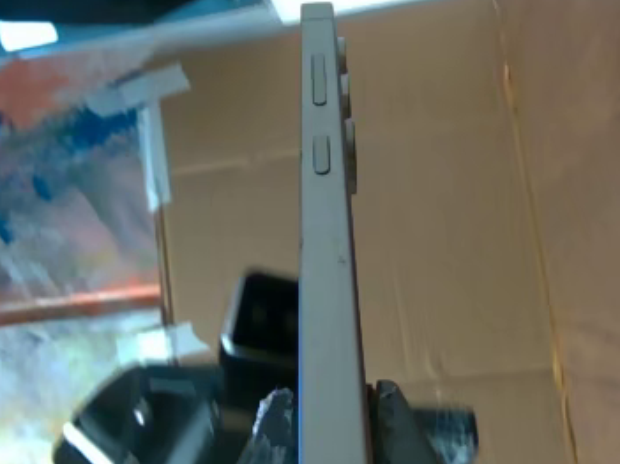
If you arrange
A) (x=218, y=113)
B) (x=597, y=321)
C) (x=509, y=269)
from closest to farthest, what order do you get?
(x=597, y=321) → (x=509, y=269) → (x=218, y=113)

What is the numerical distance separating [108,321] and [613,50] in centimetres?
80.2

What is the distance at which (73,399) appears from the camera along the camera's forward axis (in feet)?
3.083

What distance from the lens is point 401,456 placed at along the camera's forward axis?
0.071m

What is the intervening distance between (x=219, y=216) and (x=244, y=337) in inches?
25.07

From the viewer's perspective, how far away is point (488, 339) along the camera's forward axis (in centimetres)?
84.9

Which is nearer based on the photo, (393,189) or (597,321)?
(597,321)

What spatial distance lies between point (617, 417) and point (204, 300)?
58.2 cm

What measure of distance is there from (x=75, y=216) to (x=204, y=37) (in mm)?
363

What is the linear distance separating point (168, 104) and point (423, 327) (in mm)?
537

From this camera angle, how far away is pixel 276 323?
0.284 m

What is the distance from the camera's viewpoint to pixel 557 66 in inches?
24.71

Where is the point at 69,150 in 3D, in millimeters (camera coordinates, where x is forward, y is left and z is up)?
(961, 402, 136)

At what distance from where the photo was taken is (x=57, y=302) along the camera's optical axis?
95.5 centimetres

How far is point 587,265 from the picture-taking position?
2.066 ft

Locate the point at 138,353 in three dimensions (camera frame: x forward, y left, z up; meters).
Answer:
(0.920, 0.273, -0.194)

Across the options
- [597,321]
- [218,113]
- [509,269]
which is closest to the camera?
[597,321]

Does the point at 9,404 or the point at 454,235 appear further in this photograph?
the point at 9,404

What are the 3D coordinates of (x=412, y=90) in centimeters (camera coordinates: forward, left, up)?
(89.2, -16.1, 22.1)

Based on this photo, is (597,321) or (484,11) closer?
(597,321)

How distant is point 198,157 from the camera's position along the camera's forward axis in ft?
3.000

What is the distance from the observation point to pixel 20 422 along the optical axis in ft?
3.167

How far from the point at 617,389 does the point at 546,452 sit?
0.288 m
